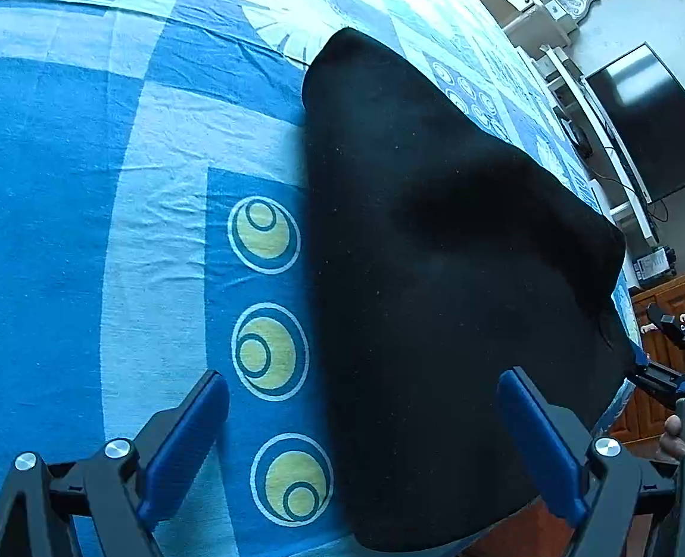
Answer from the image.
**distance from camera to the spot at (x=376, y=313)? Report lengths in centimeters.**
That's 12.9 cm.

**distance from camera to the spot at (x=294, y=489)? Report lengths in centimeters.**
That's 11.3 cm.

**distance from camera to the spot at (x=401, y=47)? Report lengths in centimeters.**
That's 30.5 cm.

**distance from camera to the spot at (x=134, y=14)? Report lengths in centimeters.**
That's 13.4 cm.

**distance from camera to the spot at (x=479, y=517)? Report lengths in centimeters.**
That's 10.8 cm.

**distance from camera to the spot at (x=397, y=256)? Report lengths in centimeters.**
That's 14.0 cm.

